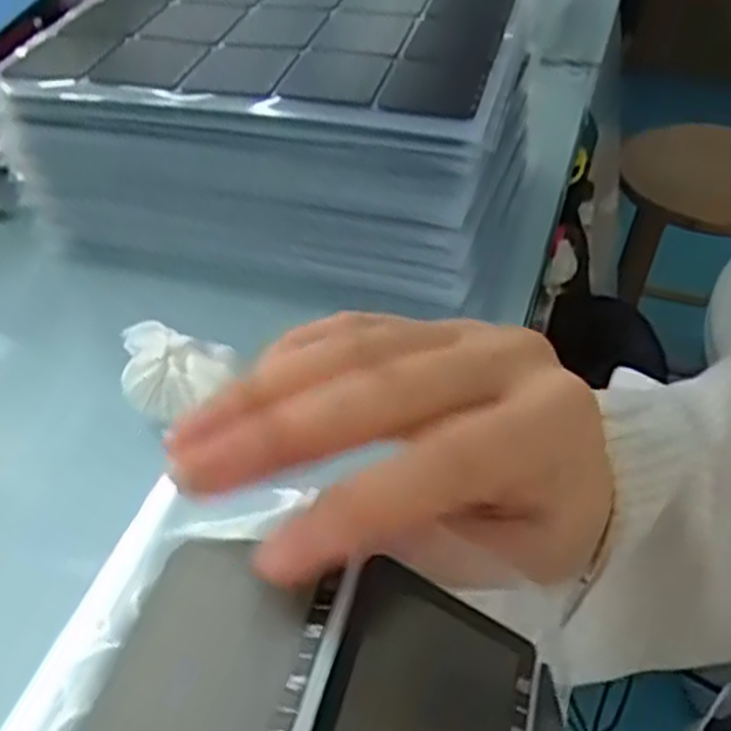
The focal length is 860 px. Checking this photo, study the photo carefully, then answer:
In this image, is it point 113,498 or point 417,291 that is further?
point 113,498

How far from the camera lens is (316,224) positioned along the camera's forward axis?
0.460 metres

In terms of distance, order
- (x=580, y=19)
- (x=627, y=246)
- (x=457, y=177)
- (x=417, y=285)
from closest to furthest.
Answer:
(x=457, y=177)
(x=417, y=285)
(x=580, y=19)
(x=627, y=246)

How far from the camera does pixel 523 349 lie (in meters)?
0.224

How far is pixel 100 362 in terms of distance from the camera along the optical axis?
57.5 cm

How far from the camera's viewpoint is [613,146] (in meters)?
1.112

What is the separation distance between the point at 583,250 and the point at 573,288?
4.3 cm

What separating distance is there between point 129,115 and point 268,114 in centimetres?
7.8

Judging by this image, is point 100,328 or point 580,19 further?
point 580,19

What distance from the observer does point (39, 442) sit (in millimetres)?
592

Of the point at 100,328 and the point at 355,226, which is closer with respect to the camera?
the point at 355,226

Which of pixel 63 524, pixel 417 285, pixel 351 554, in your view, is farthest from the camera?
pixel 63 524

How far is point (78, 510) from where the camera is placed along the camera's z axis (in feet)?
2.013

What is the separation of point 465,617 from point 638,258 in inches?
46.86

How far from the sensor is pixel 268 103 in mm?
435

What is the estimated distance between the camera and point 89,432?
0.601 m

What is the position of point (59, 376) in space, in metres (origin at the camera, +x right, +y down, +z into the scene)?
(-0.202, 0.007, 0.577)

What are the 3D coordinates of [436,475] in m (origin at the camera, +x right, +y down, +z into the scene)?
(0.016, 0.025, 0.197)

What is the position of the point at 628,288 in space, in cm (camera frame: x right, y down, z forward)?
(43.0, -12.5, 137.7)

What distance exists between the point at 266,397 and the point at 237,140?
274 mm

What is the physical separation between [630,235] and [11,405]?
946 millimetres

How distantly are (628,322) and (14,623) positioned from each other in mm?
622

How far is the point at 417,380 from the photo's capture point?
208mm
